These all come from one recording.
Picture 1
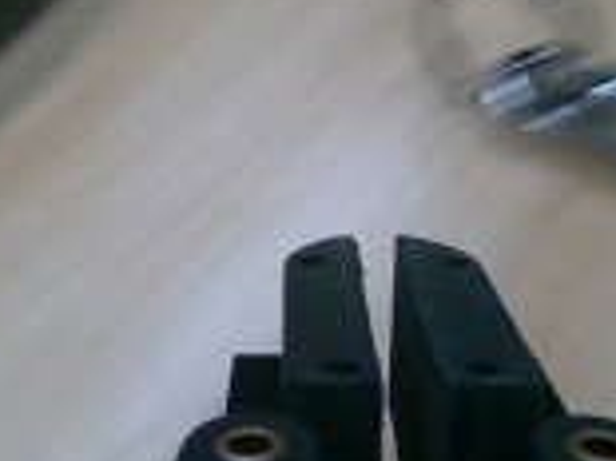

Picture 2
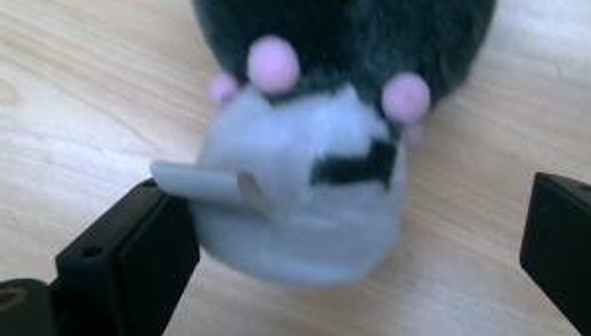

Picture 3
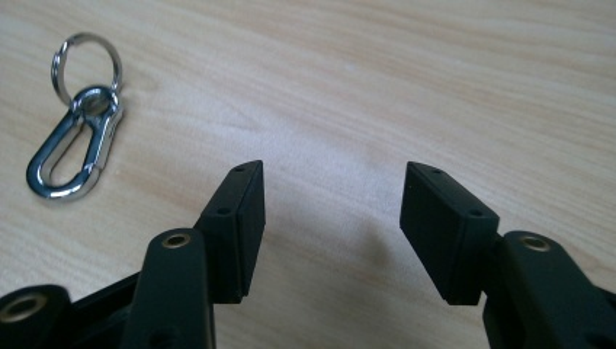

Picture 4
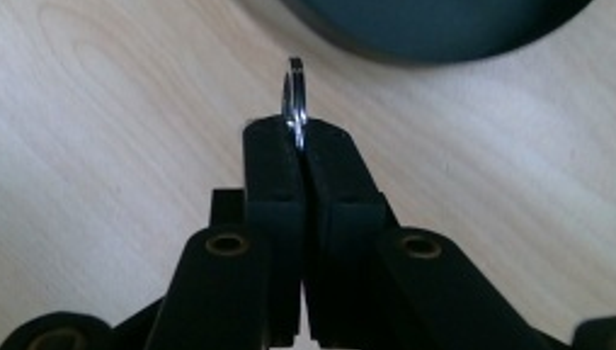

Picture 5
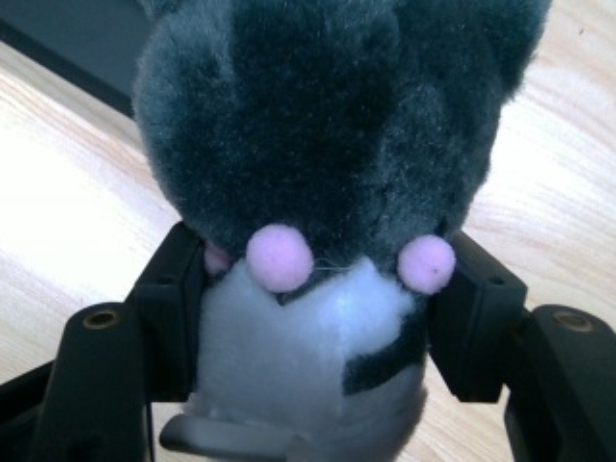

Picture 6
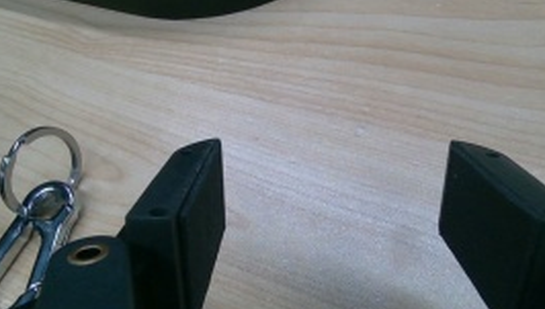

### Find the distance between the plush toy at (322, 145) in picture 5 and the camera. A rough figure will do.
0.07 m or so.

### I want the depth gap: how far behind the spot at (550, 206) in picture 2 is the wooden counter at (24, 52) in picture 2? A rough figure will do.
0.06 m, approximately.

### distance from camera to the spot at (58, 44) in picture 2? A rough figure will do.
0.14 m.

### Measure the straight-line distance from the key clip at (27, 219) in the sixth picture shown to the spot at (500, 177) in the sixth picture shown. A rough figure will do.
They're about 0.14 m apart.

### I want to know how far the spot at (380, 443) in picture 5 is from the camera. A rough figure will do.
0.08 m or so.

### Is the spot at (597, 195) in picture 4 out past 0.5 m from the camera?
no

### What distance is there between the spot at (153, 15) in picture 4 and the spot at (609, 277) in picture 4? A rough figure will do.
About 0.23 m.

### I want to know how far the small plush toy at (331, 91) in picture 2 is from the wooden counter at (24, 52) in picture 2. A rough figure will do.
About 0.11 m apart.

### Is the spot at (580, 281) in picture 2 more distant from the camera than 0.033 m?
yes

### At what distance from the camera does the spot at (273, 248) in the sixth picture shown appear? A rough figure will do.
I'd say 0.14 m.

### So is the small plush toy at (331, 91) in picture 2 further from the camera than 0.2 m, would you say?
no

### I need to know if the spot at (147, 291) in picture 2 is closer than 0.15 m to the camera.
yes

